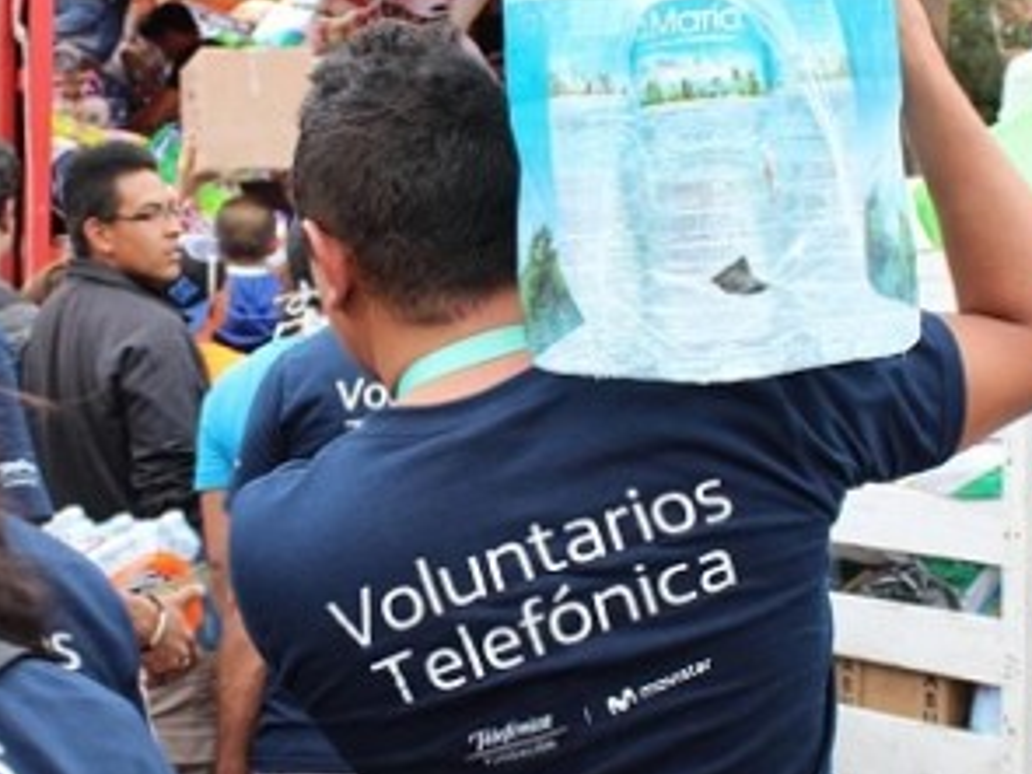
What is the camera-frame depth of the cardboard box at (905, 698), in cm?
388.9
